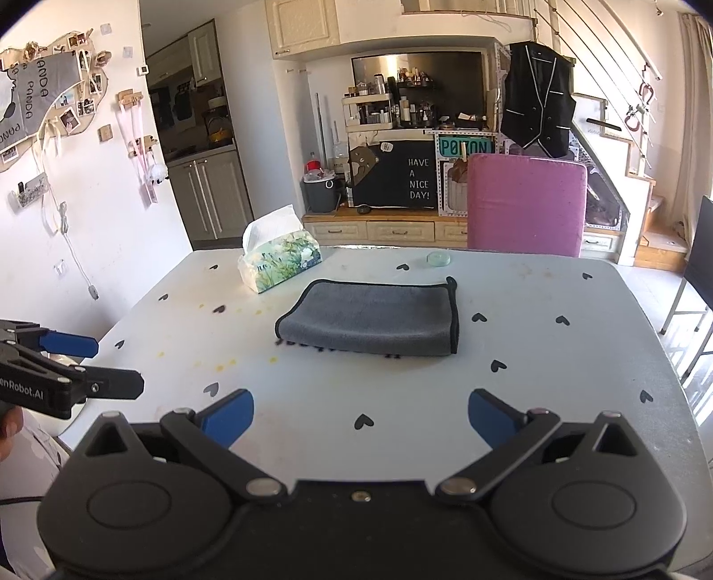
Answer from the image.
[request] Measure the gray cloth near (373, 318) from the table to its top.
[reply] approx. 0.033 m
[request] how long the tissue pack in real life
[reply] approx. 0.183 m
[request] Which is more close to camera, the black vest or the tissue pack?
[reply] the tissue pack
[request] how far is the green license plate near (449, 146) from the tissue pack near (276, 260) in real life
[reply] approx. 1.637 m
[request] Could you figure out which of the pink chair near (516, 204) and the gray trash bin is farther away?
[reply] the gray trash bin
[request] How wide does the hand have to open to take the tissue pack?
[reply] approx. 0.093 m
